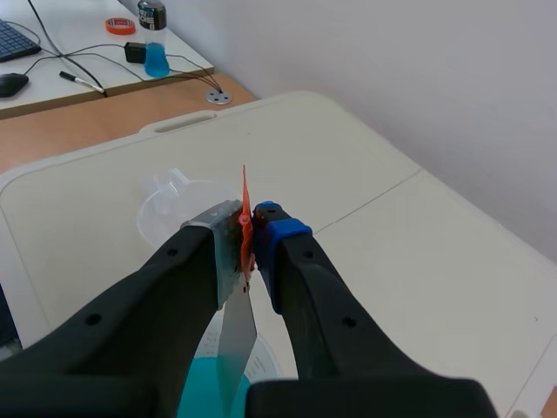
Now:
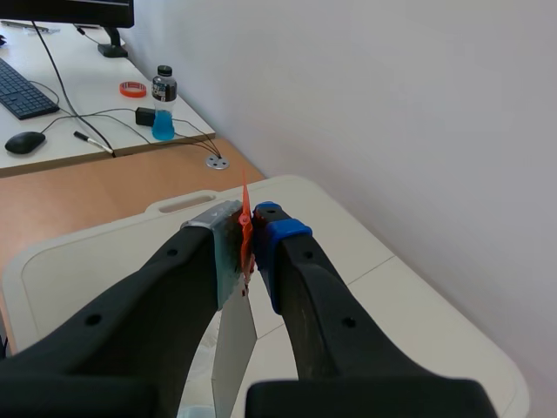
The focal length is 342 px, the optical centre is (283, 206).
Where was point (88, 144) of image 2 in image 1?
[76, 84]
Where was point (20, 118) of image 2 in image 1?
[0, 61]
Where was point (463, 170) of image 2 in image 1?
[501, 64]
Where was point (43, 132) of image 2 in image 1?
[25, 74]
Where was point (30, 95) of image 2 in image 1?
[8, 36]
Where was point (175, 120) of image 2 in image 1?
[169, 56]
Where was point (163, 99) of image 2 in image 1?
[152, 27]
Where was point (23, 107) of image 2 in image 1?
[1, 49]
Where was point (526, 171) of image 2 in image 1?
out of view
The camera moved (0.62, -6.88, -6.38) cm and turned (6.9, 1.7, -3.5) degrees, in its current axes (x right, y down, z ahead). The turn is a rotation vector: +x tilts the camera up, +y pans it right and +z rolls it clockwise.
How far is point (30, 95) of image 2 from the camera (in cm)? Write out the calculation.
Match in image 1: (8, 36)
Lens distortion: small
Corrected for the turn = (8, 36) rotated by (-6.9, -1.7, 3.5) degrees = (16, 65)
Disparity in y = 65 − 95 = -30 px
Pixels from centre = 65 − 206 = -141 px
Depth = (focal length × move down − pixels from centre × move ahead) ÷ disparity = (342 × (-6.88) − (-141) × (-6.38)) ÷ (-30) = (-2352.96 − 899.58) ÷ (-30) = -3252.54 ÷ (-30) = 108.4 cm
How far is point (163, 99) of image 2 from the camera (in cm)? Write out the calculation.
Match in image 1: (152, 27)
Lens distortion: small
Corrected for the turn = (152, 27) rotated by (-6.9, -1.7, 3.5) degrees = (157, 67)
Disparity in y = 67 − 99 = -32 px
Pixels from centre = 67 − 206 = -139 px
Depth = (focal length × move down − pixels from centre × move ahead) ÷ disparity = (342 × (-6.88) − (-139) × (-6.38)) ÷ (-32) = (-2352.96 − 886.82) ÷ (-32) = -3239.78 ÷ (-32) = 101.2 cm
